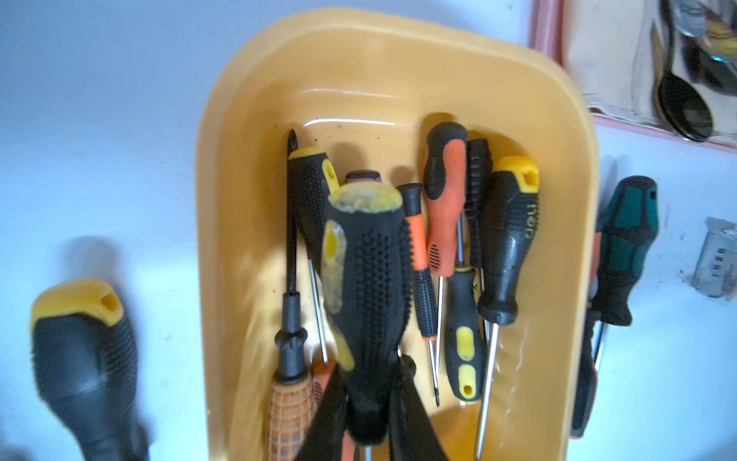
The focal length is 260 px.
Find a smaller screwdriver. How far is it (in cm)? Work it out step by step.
Position in the image: (426, 308)
Opposite edges: (409, 183), (438, 384)
Size in the image = √((438 - 409)² + (384 - 183)²) = 203 px
Actual size ≈ 13.0 cm
Depth = focal length × actual size / size in the image = 260 × 13.0 / 203 = 16.7 cm
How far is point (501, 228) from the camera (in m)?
0.135
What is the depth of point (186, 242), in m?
0.131
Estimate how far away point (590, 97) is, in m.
0.165
